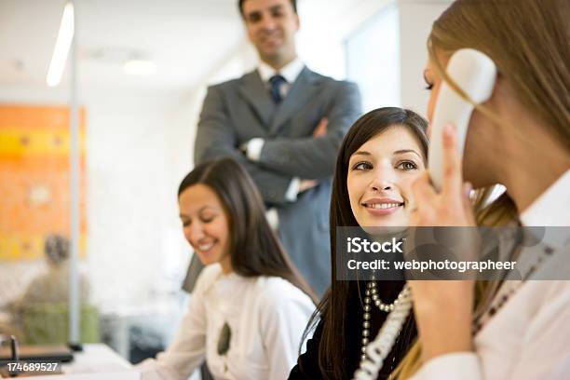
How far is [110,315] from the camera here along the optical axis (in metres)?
3.76

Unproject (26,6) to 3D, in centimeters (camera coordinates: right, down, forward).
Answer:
(-115, -81, 358)

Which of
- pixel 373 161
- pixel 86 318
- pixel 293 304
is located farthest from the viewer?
pixel 86 318

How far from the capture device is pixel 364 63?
3.74 m

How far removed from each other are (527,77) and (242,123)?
1.82 metres

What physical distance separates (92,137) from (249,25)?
1.45 meters

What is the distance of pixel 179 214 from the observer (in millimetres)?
2049

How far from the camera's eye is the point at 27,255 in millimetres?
3654

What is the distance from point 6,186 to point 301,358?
273 cm

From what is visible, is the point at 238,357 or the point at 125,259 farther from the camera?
the point at 125,259

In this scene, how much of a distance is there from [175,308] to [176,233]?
369mm

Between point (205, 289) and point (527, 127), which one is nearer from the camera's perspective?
point (527, 127)

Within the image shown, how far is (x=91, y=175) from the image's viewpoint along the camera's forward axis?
3.80m

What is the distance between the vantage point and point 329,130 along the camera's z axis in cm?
235

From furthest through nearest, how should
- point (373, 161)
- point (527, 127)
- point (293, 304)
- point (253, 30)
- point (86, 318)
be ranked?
point (86, 318)
point (253, 30)
point (293, 304)
point (373, 161)
point (527, 127)

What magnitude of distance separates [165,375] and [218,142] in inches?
33.4

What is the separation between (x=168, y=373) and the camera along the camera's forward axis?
188cm

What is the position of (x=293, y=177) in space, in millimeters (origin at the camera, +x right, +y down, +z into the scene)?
(26, -37, 2381)

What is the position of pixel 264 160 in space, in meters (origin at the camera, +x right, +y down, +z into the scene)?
(-0.06, -0.09, 2.36)

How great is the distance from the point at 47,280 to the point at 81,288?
0.16m

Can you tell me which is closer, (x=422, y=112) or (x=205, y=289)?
(x=422, y=112)

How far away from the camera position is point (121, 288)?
380cm

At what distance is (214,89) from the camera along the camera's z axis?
101 inches
